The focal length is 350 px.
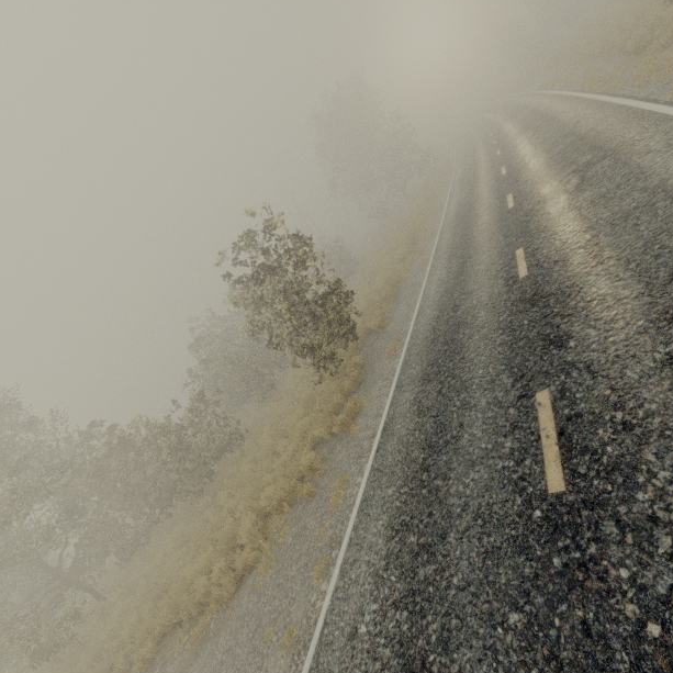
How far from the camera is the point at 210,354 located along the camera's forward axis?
72.8ft

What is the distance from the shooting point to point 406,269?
17443mm

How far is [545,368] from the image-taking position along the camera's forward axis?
5.01m

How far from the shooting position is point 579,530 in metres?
3.22

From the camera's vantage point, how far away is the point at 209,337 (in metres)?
25.8

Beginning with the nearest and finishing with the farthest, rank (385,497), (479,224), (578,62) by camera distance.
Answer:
(385,497) → (479,224) → (578,62)

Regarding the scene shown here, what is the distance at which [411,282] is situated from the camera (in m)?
15.3

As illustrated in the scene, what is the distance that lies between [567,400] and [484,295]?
167 inches

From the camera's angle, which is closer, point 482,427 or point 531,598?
point 531,598

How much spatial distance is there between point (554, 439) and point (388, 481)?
291cm

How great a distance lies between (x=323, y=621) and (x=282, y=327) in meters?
8.76

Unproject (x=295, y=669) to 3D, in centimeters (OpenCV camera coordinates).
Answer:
(-58, 472, 496)

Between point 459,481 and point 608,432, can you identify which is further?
point 459,481

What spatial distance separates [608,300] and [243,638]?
8409 mm

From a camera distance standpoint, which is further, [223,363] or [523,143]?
[223,363]

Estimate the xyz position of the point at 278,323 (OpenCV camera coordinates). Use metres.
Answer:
(-2.21, -0.51, 13.31)

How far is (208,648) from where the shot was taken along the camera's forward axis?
7.53m

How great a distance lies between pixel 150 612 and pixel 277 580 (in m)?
7.19

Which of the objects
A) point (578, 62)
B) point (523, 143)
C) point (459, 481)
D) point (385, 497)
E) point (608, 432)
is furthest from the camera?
point (578, 62)

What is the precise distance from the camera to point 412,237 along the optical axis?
69.6 feet

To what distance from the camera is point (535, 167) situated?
40.2ft

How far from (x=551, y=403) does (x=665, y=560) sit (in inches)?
80.0
